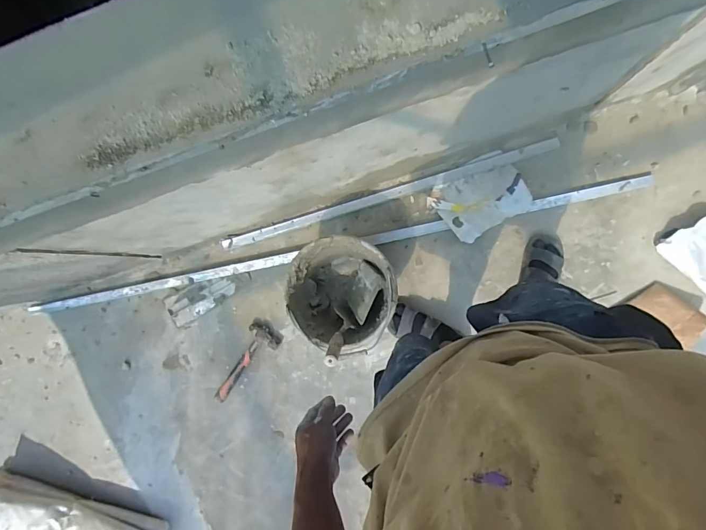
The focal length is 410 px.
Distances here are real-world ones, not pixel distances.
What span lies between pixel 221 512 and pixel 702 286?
1526 mm

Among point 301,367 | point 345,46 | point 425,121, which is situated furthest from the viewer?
point 301,367

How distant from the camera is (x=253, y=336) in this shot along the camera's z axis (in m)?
1.248

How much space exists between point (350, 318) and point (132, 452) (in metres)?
0.846

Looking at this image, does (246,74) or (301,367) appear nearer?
(246,74)

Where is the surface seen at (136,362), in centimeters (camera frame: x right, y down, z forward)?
(-68.1, 30.7, 130.6)

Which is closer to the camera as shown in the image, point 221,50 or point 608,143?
point 221,50

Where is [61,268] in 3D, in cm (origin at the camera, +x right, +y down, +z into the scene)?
(-74.1, 0.9, 105.6)

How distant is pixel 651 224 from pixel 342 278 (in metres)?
0.874

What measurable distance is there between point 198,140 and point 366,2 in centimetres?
25.7

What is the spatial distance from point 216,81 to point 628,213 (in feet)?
3.680

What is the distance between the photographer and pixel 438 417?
33.0cm

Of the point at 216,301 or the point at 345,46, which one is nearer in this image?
the point at 345,46

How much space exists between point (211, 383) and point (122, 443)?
0.344 m

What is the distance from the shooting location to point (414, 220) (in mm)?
1204

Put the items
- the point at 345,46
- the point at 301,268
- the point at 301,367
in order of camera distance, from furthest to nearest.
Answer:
1. the point at 301,367
2. the point at 301,268
3. the point at 345,46

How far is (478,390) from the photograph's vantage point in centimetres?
31.7

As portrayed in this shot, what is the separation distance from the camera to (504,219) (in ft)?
3.759

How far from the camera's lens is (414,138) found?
90.4cm

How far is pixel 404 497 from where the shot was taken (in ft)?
0.973

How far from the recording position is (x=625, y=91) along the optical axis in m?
1.026

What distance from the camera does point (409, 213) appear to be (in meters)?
1.198

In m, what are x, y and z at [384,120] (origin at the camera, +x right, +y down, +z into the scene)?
(0.059, -0.265, 0.755)
